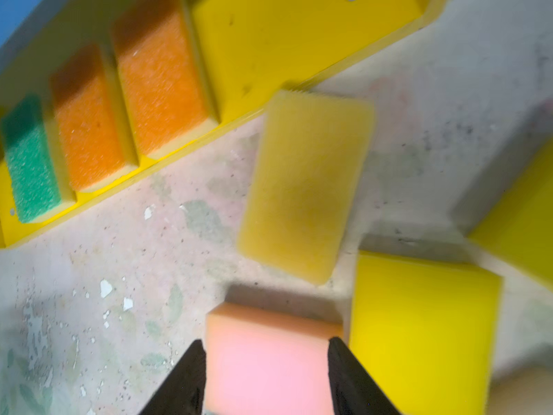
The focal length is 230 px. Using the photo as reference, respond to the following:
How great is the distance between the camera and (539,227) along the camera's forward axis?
0.407 ft

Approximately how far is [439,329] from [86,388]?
0.369 meters

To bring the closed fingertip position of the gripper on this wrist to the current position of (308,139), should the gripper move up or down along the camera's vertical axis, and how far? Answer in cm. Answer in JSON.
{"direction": "up", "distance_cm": 9.5}

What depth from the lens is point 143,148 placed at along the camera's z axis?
190 mm

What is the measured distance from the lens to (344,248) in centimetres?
17.6

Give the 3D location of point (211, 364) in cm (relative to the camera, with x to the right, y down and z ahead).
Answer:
(-5.0, 11.2, 17.2)

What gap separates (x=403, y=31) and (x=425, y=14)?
0.012m

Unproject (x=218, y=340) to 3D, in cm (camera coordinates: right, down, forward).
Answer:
(-4.4, 9.4, 17.1)

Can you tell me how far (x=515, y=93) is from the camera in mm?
150

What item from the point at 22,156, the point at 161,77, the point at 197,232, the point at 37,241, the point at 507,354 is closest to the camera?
the point at 507,354

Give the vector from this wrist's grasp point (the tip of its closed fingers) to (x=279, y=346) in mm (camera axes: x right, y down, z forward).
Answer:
(8, 35, 66)

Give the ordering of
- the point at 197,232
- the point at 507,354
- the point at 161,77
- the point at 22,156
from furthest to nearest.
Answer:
1. the point at 22,156
2. the point at 197,232
3. the point at 161,77
4. the point at 507,354

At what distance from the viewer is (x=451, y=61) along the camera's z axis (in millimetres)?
159

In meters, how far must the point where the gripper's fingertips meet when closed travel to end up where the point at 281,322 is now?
0.082

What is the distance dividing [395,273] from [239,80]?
6.66 inches

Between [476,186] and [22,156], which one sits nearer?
[476,186]

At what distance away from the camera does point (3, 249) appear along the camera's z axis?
0.288 m

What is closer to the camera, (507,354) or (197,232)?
(507,354)

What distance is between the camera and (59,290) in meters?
0.272

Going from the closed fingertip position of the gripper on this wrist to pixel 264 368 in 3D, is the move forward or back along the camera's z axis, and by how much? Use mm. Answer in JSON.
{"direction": "forward", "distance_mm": 69}

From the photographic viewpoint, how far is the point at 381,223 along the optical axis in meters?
0.169

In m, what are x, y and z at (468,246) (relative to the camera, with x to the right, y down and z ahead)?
(0.121, 0.023, 0.154)

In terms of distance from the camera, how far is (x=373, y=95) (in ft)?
0.563

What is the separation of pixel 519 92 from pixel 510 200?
0.061 m

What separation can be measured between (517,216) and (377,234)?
0.226ft

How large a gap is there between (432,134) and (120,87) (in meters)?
0.259
